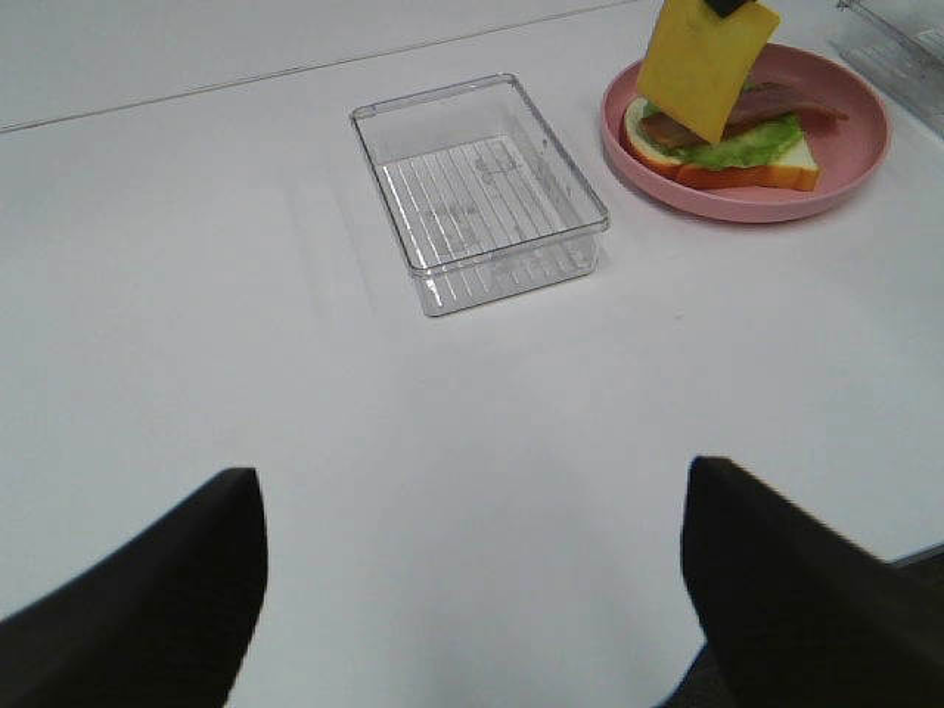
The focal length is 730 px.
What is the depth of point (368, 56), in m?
0.700
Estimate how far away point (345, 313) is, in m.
0.484
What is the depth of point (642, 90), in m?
0.538
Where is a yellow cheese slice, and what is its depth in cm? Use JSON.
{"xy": [699, 59], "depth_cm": 49.5}
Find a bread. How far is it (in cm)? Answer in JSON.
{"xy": [794, 170], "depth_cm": 52.2}
